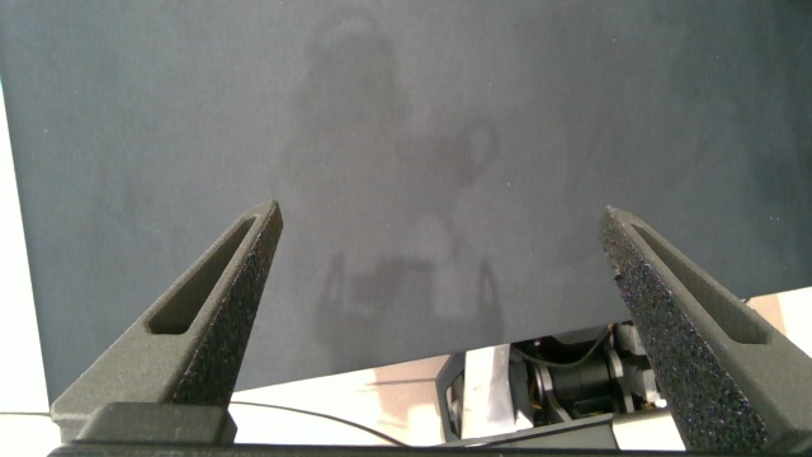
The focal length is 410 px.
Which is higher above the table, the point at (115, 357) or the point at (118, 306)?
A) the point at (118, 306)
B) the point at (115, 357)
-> B) the point at (115, 357)
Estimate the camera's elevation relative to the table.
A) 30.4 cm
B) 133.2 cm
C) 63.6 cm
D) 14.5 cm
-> A) 30.4 cm
